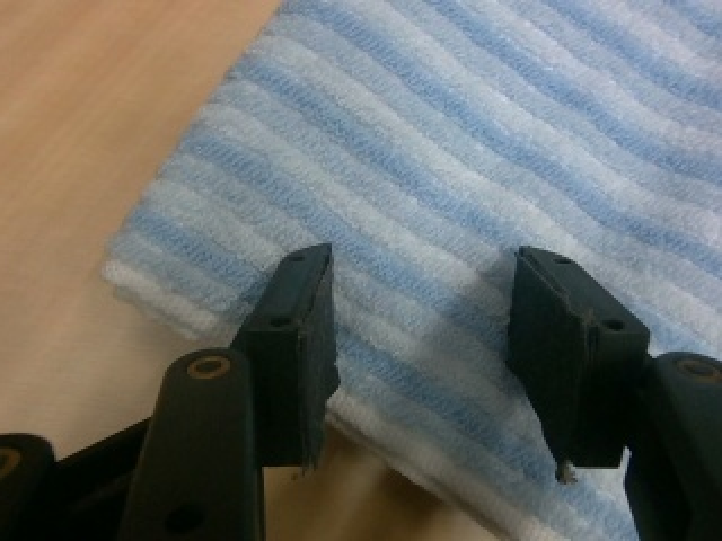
Q: is the camera less than 8 inches away from the spot at pixel (57,179)
Answer yes or no.
A: yes
Q: is the camera less than 3 inches away from the spot at pixel (508,273)
Answer yes or no.
A: no
Q: is the camera less than 2 inches away from the spot at pixel (671,194)
Answer yes or no.
A: no
Q: is the camera less than 1 inch away from the spot at pixel (556,285)
Answer yes or no.
A: no
